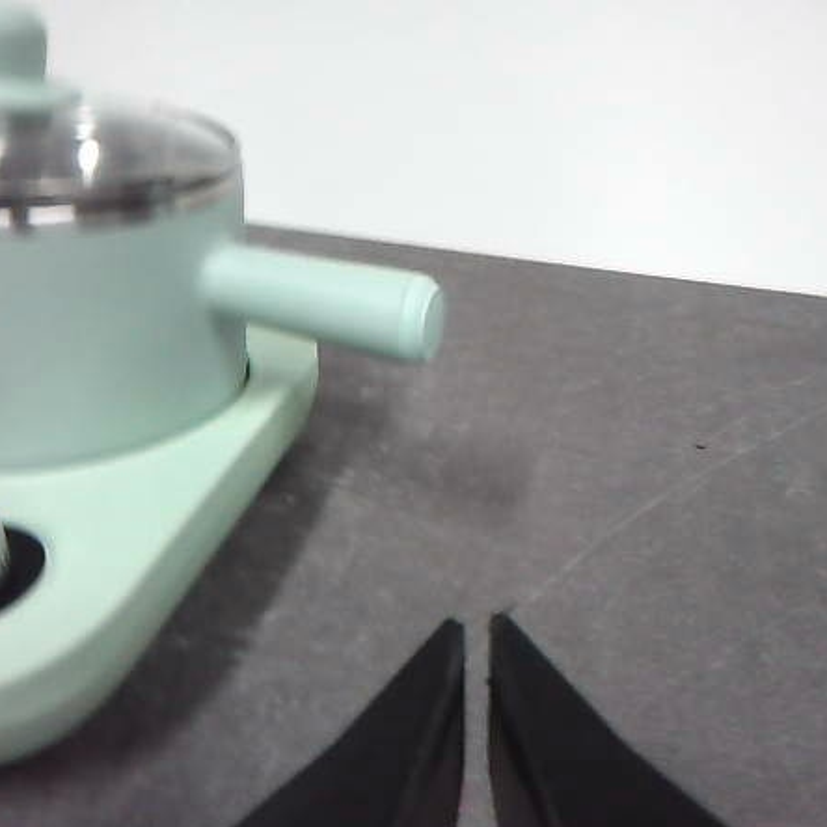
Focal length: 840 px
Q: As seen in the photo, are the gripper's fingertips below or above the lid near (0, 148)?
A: The gripper's fingertips appear below the lid near (0, 148) in the photo.
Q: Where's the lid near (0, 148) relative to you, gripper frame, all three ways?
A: It's 157 mm left, 63 mm up and 192 mm forward.
